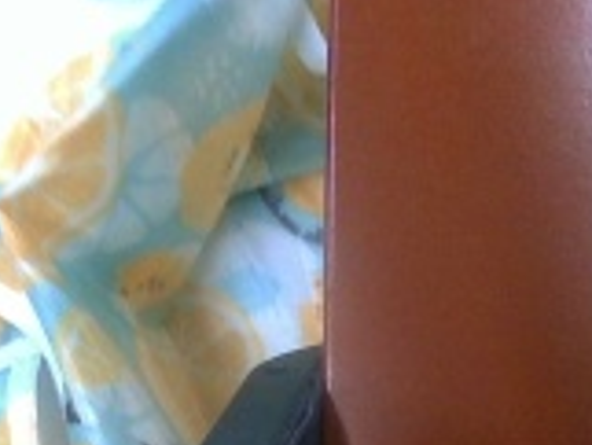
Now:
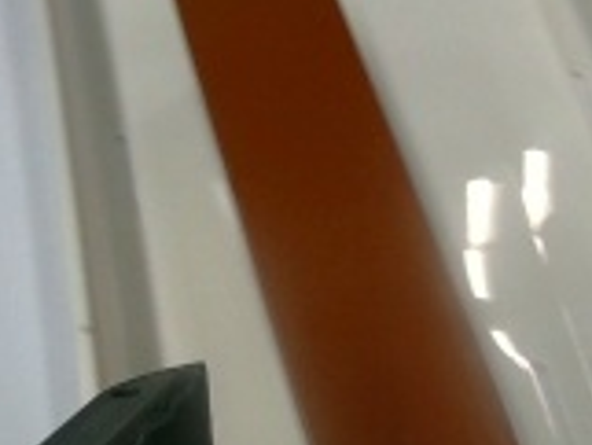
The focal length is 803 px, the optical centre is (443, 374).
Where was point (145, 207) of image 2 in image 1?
out of view
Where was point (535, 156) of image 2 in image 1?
out of view
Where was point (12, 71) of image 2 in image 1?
out of view
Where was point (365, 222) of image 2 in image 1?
out of view
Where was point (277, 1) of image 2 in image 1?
out of view
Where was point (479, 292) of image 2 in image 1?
out of view
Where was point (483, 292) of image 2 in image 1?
out of view
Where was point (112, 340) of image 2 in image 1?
out of view
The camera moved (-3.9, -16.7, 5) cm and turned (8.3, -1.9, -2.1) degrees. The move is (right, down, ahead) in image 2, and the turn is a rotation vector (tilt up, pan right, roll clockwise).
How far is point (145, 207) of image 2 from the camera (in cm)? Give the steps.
Match in image 1: out of view, so can't triangulate
Estimated depth ≈ 26.8 cm
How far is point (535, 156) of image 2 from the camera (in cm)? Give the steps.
Match in image 1: out of view, so can't triangulate
Estimated depth ≈ 29.6 cm
